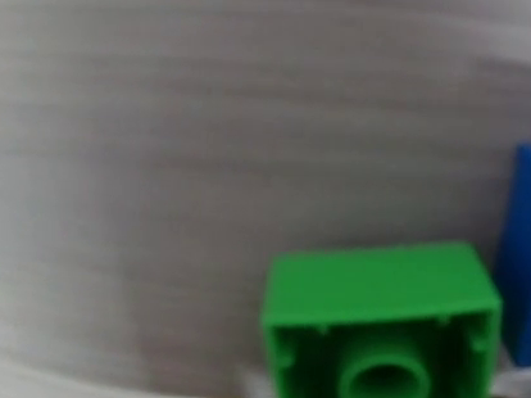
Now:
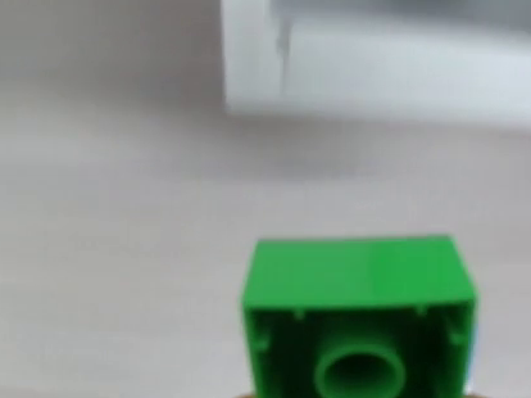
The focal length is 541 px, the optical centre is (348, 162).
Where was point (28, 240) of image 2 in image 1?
out of view
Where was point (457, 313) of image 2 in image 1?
on the gripper
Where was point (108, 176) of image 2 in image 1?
out of view
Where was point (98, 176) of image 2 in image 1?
out of view
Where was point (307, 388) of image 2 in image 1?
on the gripper
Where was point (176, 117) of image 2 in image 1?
out of view
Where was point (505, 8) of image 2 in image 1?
out of view
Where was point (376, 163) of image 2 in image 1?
out of view
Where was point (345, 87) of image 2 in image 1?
out of view
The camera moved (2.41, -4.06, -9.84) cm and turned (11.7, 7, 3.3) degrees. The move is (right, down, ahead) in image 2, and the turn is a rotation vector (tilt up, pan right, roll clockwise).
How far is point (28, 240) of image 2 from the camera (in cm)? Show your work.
Same point in image 1: out of view, so can't triangulate
Depth ≈ 16.3 cm
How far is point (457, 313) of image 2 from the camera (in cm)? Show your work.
Same point in image 1: it moves with the camera, so can't triangulate
Depth ≈ 7.0 cm
